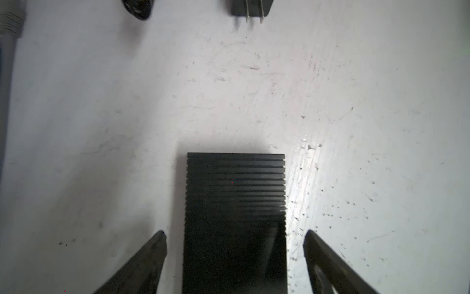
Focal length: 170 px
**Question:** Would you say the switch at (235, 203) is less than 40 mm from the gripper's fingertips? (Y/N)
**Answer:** Y

